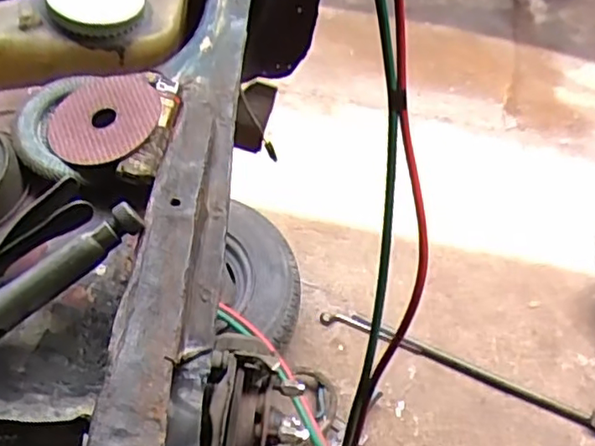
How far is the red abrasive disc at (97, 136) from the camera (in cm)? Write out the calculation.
Endpoints: (48, 118), (159, 118)
True span ≈ 6.7 cm
Span in pixels = 159 - 48 = 111 px
Focal length ≈ 630 px
Distance = focal length × true span / span in pixels = 630 × 6.7 / 111 = 38.0 cm
